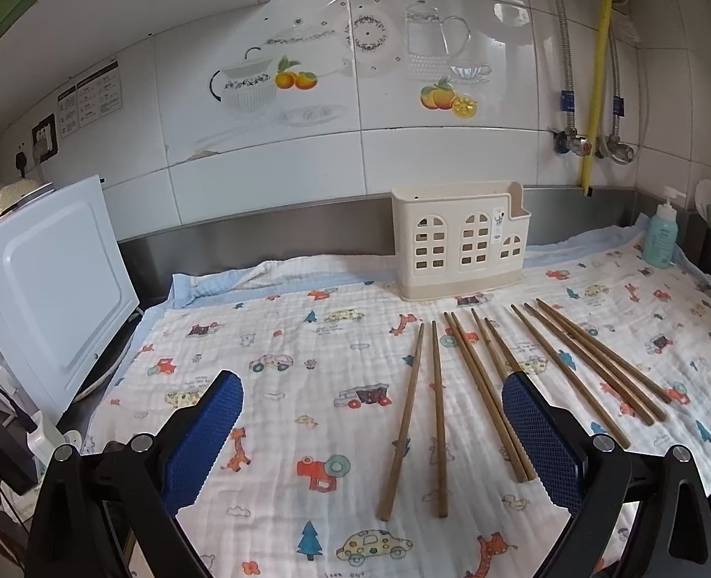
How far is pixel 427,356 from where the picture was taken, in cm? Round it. roughly 34 centimeters
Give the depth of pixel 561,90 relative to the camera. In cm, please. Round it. roughly 43 centimeters
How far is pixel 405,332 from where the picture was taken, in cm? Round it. roughly 38 centimeters
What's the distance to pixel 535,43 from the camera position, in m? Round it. roughly 0.39 meters
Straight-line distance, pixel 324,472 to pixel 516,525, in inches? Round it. roughly 6 inches
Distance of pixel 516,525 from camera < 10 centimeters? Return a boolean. false
